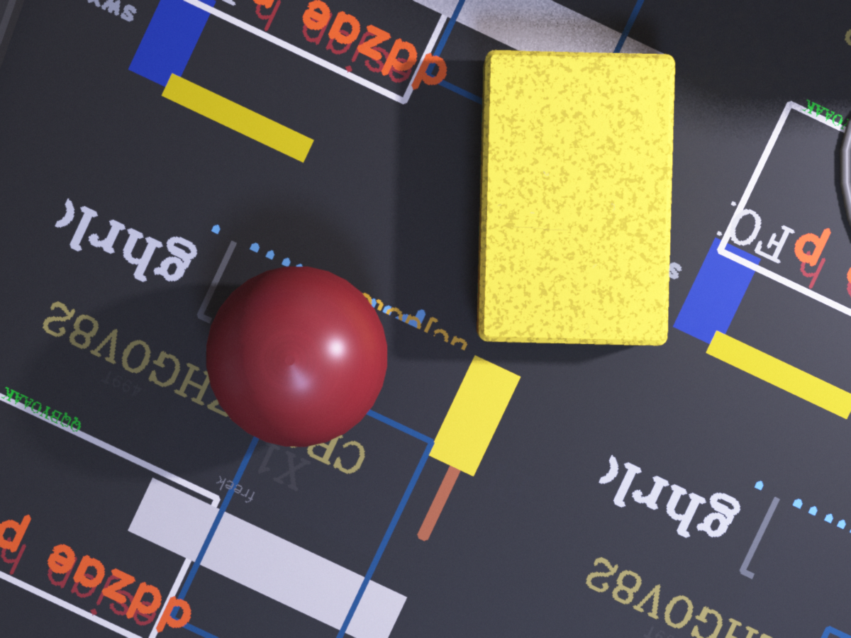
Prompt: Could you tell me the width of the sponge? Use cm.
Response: 7 centimetres.

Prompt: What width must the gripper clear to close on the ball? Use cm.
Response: 6 centimetres.

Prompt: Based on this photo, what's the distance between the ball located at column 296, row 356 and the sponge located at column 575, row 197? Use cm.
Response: 12 centimetres.

